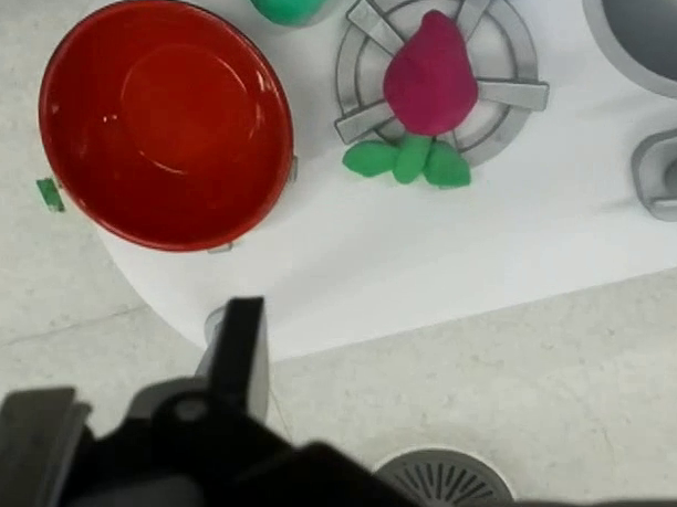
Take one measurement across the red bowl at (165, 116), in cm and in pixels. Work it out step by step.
True span ≈ 16.1 cm
Edges: (71, 30), (260, 219)
Apparent span = √((260 - 71)² + (219 - 30)²) = 267 px
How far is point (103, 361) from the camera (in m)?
1.216
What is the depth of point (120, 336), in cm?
119.7
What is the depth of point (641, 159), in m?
0.524
